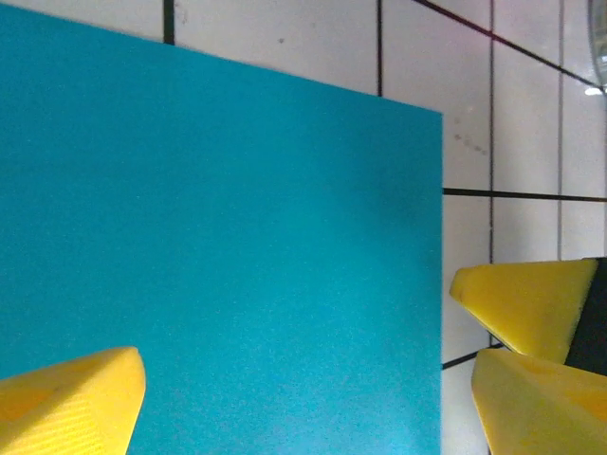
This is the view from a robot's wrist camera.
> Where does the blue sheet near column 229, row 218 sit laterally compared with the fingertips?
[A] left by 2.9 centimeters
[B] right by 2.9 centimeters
A
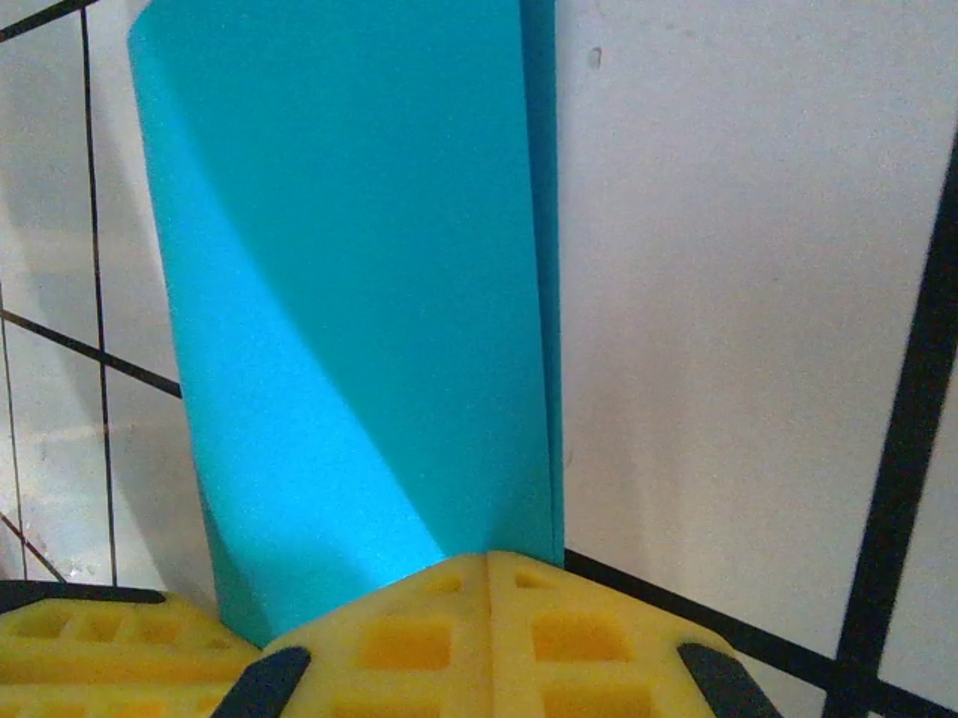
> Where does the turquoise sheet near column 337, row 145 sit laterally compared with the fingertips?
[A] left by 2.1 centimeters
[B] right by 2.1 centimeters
A
